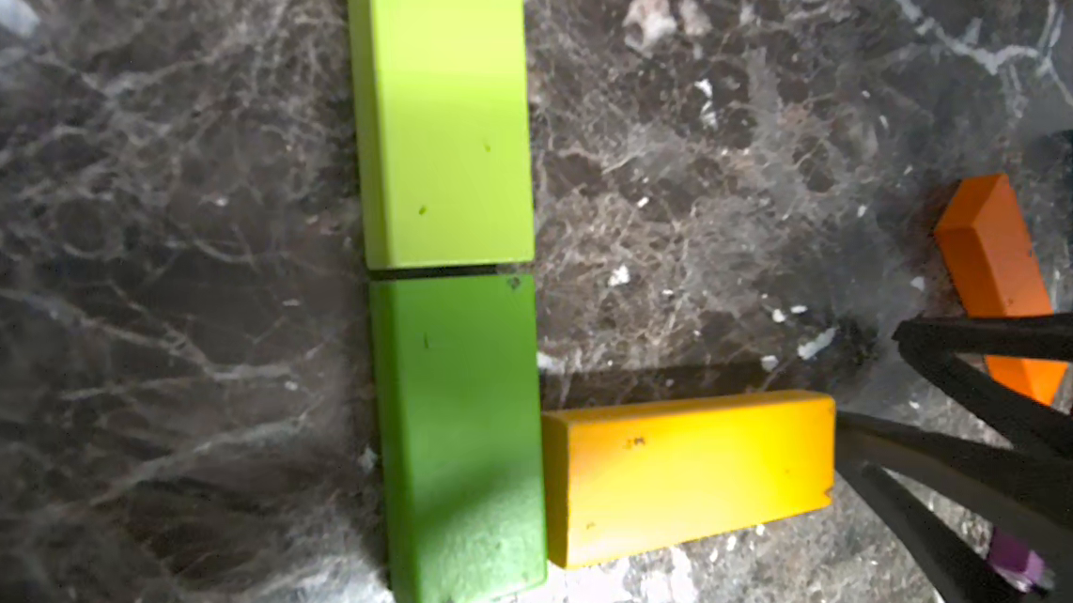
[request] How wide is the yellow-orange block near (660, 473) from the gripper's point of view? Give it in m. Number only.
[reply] 0.031
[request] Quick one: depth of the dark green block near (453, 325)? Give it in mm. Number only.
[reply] 118
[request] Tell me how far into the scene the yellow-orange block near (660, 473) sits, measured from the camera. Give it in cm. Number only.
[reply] 14.4
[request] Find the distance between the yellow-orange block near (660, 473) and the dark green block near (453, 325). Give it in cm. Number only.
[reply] 6.0
